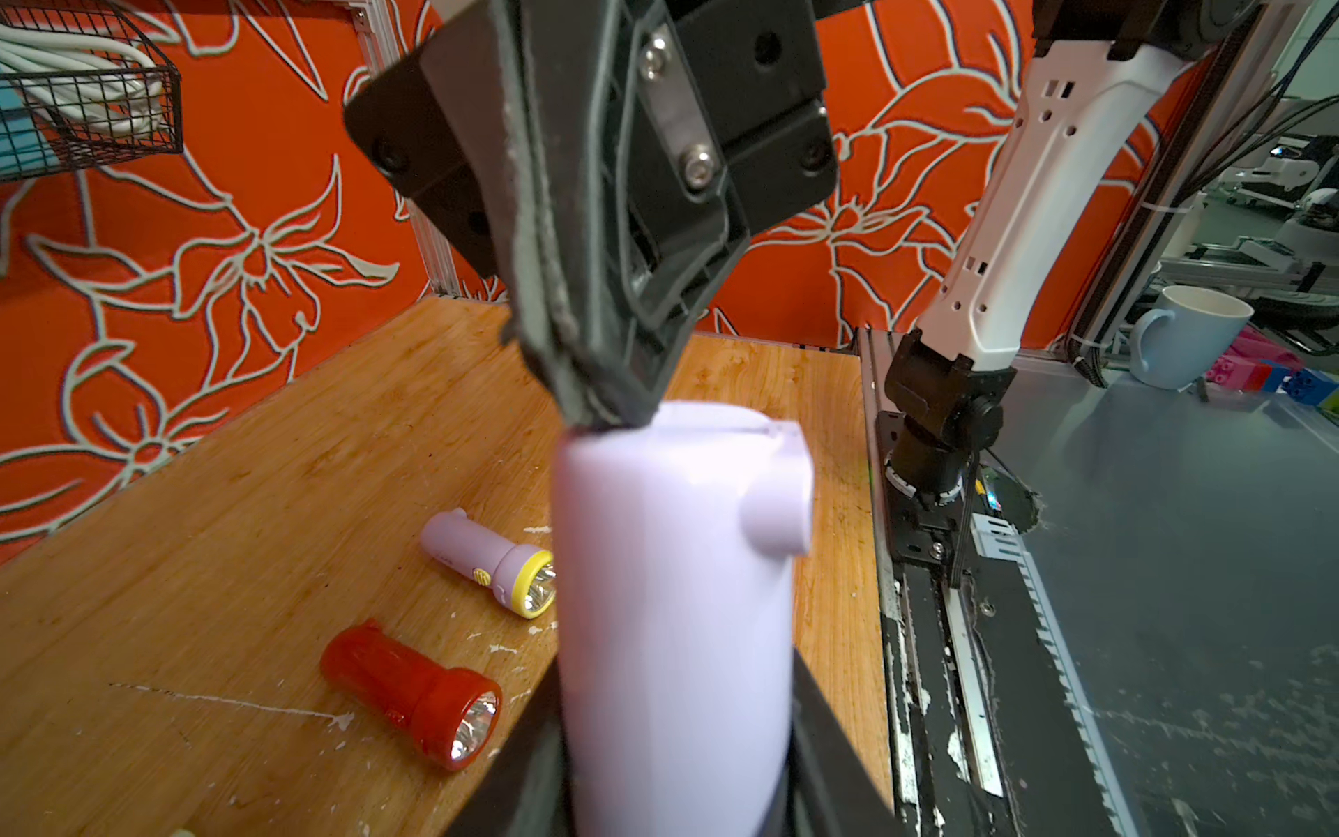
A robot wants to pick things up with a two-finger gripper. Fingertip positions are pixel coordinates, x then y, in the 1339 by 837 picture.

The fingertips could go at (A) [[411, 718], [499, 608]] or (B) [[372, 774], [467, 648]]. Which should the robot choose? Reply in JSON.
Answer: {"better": "B", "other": "finger_hits_object"}

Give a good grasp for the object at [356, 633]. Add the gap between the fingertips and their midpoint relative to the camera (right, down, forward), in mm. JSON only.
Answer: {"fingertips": [[371, 741], [440, 653]], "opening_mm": 56, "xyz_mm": [-178, 179, 309]}

